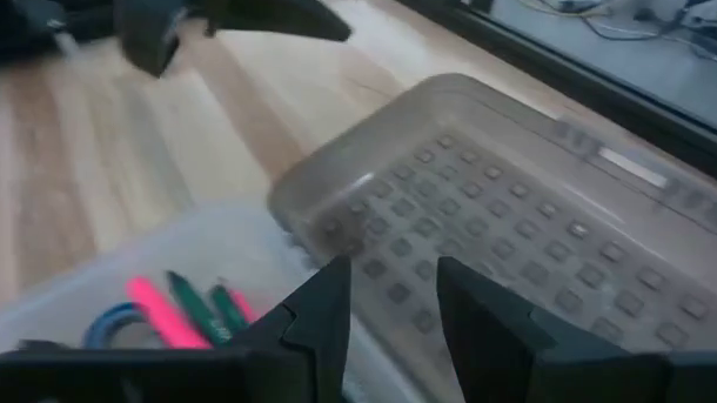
### Out of point (337,196) and point (221,166), which one is the farther away? Tell me briefly.
Point (221,166).

### Distance of point (602,206) from the lens in cm? Answer in a sentence.
The camera is 19.5 cm from point (602,206).

### In this image, is point (464,11) over 19 cm away from the camera?
yep

### Is point (636,270) or is point (377,88) the farther one from the camera? Tell me briefly.
Point (377,88), by depth.

### Could you estimate how far point (652,255) is from the camera in cm? Answer in a sentence.
It's 17.7 cm away.

